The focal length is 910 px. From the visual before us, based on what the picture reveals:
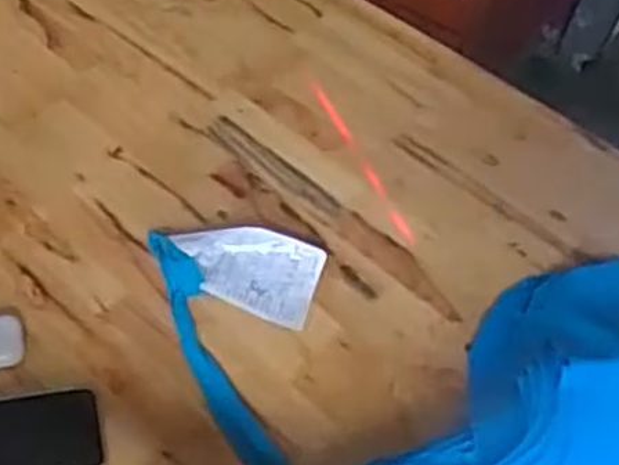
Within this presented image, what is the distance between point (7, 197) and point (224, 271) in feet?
0.713

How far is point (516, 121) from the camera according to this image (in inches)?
39.29

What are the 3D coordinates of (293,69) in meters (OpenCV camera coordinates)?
(-0.017, -0.180, 1.010)

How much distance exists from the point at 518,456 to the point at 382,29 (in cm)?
60.2

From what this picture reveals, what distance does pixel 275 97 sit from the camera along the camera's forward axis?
975mm

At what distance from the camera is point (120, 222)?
83.2cm

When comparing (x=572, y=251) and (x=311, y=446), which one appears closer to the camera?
(x=311, y=446)

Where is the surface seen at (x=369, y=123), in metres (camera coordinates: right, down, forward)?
(0.062, -0.114, 0.969)

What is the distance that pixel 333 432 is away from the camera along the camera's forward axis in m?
0.736

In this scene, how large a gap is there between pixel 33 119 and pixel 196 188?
0.605 feet

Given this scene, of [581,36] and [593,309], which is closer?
[593,309]

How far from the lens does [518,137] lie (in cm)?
98.8

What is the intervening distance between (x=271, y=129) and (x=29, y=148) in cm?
25.1

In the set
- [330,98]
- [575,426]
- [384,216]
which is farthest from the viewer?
[330,98]

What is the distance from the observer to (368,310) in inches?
32.27

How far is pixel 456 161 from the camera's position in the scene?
3.188ft

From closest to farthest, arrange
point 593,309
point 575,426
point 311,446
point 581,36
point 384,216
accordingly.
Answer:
point 575,426
point 311,446
point 593,309
point 384,216
point 581,36

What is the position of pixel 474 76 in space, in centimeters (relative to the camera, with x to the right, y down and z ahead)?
(18.2, -17.5, 104.2)

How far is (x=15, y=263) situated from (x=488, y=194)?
46.8 cm

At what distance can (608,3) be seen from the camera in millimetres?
2286

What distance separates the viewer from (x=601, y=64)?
240.1cm

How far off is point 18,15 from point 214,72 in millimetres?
238

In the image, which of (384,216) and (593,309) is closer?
(593,309)
